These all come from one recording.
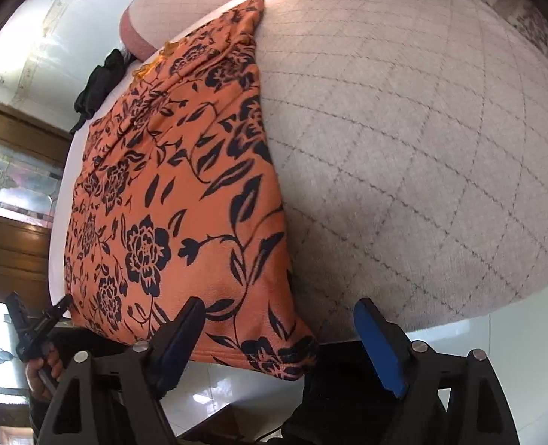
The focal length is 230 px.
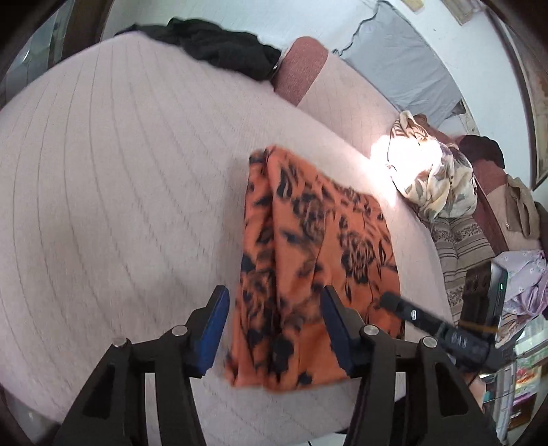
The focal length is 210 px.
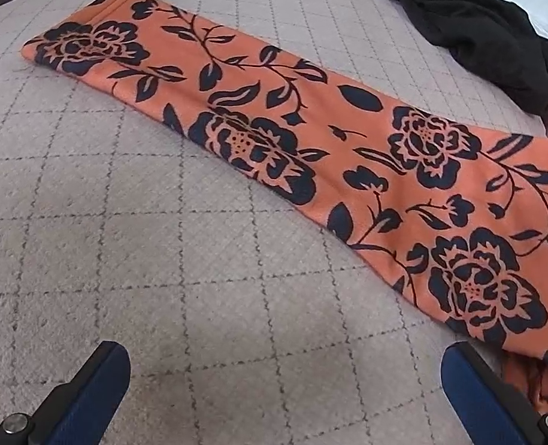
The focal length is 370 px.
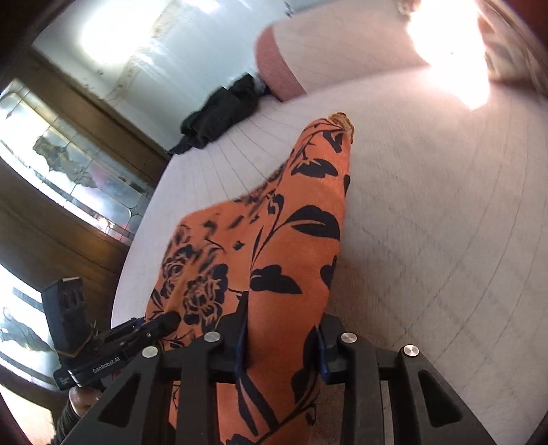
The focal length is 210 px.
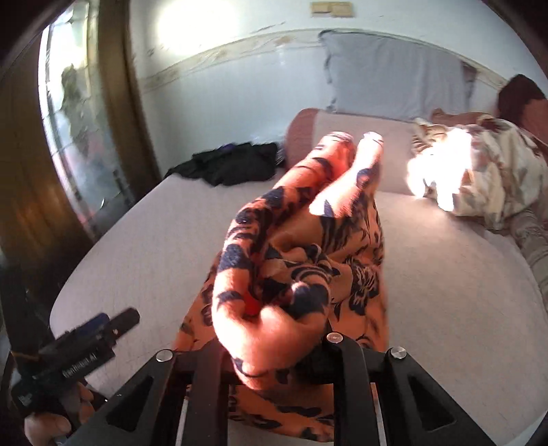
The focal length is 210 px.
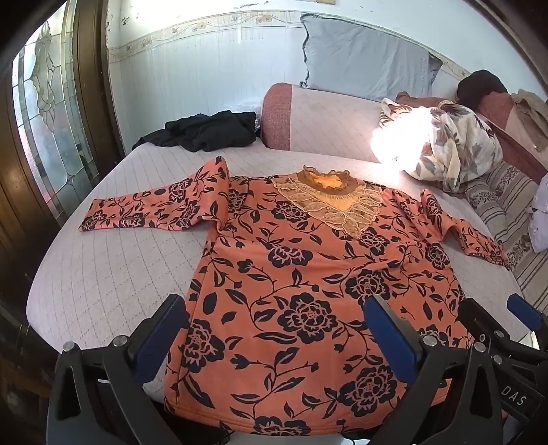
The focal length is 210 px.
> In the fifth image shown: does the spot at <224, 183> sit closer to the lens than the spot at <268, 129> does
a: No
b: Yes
b
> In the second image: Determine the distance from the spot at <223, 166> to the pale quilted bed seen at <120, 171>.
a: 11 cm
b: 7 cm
a
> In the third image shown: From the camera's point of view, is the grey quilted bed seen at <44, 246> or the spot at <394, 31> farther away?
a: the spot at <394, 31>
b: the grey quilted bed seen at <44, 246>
a
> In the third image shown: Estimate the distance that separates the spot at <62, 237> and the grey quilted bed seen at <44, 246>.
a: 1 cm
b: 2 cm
a
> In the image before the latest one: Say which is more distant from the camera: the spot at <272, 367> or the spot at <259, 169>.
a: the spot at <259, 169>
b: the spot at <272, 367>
a
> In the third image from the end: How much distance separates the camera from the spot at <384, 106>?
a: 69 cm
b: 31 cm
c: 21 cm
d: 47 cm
b
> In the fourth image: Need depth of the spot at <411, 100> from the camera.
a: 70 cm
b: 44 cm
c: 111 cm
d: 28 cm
d
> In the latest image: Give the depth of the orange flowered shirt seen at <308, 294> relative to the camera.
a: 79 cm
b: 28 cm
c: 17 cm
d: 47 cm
b
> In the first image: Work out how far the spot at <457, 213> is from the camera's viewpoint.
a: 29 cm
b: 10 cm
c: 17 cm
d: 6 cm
b
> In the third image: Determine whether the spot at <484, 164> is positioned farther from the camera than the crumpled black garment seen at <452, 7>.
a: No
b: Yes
a
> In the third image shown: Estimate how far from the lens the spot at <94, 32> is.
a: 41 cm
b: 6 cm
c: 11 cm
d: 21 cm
d
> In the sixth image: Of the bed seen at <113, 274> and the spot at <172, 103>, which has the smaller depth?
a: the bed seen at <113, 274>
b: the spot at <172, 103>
a
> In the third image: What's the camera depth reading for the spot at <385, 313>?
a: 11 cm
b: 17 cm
b
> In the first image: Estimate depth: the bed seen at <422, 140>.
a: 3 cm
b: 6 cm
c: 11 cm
c
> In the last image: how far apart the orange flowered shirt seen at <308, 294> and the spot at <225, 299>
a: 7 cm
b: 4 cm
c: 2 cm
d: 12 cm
d
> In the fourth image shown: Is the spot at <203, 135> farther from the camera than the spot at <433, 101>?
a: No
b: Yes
b
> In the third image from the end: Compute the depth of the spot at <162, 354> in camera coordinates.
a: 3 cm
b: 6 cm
b
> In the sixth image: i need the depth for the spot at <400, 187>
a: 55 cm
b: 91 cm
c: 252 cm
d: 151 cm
a
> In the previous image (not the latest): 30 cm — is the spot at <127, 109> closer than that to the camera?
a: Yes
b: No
b
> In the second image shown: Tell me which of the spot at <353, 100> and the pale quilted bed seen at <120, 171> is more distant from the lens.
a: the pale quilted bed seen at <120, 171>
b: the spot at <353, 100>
b
